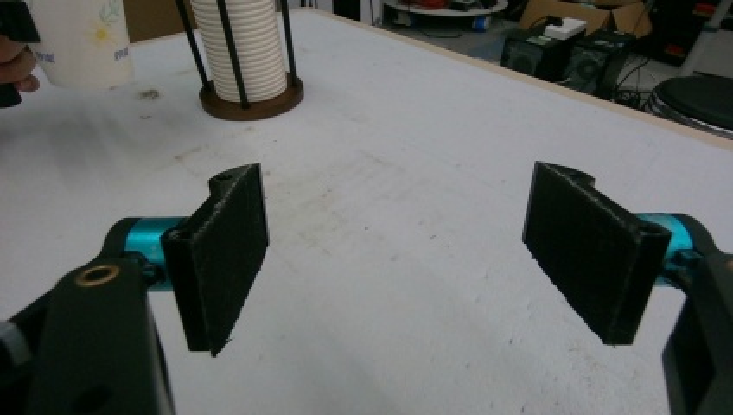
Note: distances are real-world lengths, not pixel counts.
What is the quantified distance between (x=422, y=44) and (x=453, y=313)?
0.45 meters

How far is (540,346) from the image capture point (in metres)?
0.19

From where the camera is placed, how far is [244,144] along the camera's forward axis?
1.093ft

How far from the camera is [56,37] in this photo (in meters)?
0.23

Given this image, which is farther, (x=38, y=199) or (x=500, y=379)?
(x=38, y=199)

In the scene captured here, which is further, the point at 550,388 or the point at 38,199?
the point at 38,199

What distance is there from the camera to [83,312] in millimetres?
57

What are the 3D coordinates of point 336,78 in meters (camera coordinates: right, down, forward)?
(-0.035, -0.152, 0.444)

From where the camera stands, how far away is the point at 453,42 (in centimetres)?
257.3

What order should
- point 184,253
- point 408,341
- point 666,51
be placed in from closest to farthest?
1. point 184,253
2. point 408,341
3. point 666,51

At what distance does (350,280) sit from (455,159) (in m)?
0.15

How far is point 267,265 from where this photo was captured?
229 mm

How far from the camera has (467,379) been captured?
0.582ft

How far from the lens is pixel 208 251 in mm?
75

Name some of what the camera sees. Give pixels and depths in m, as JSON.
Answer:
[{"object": "thin black metal holder", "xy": [244, 104], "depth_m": 0.360}]

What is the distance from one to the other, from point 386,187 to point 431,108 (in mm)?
144

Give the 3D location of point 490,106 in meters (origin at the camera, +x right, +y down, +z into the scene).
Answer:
(0.130, -0.105, 0.392)

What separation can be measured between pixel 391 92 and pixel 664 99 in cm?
87.7
